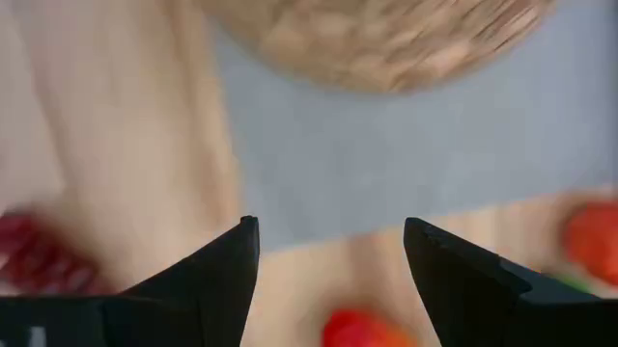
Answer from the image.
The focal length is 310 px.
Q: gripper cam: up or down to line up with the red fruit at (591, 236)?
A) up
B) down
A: B)
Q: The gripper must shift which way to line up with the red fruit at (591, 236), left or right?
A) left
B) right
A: B)
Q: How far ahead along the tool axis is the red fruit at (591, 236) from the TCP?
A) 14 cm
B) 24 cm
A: A)
